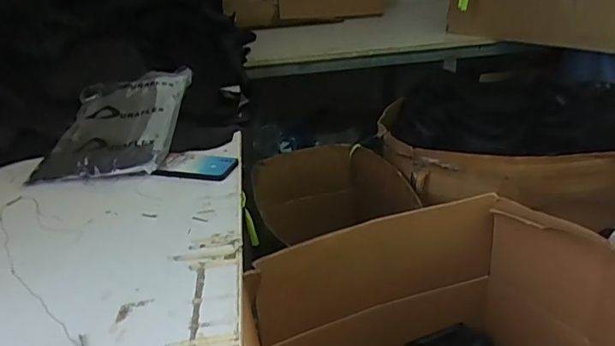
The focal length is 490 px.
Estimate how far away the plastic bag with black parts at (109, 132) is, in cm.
106.7
